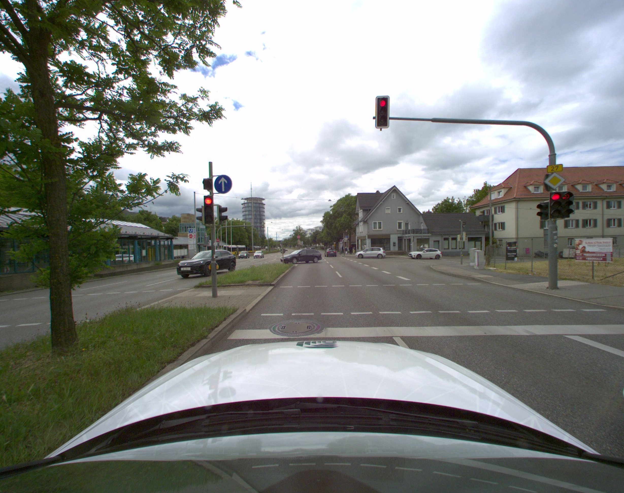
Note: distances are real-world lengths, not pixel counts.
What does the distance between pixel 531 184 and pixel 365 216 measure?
26846 millimetres

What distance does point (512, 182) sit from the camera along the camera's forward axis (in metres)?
43.0

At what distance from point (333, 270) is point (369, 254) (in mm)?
19244

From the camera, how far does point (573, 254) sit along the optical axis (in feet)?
31.9

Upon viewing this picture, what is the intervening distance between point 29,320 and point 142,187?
5.77 metres

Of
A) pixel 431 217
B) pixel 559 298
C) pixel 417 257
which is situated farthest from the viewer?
pixel 431 217

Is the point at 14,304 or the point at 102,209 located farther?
the point at 14,304

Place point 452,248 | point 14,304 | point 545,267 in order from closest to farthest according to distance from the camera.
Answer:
point 14,304 < point 545,267 < point 452,248

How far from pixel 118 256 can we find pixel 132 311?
2.49 m

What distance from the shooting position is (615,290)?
7374mm

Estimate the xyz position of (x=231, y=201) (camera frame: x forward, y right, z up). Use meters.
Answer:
(7.97, -2.59, 1.43)

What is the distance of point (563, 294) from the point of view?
748 centimetres

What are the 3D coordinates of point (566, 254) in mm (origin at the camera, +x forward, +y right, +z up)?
(10030, 10449, -339)

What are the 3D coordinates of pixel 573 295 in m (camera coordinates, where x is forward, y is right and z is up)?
(7.29, 7.80, -1.44)

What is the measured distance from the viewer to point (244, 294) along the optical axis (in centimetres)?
822

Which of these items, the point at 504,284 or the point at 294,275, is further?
the point at 294,275

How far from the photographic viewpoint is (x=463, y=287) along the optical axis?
9197 mm

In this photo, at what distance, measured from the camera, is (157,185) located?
410 centimetres

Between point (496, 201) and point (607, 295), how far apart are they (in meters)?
43.7

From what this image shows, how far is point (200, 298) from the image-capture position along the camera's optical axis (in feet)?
25.1

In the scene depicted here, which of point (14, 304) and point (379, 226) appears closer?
point (14, 304)

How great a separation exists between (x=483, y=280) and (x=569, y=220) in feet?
155

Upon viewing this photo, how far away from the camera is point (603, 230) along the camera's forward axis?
39250mm
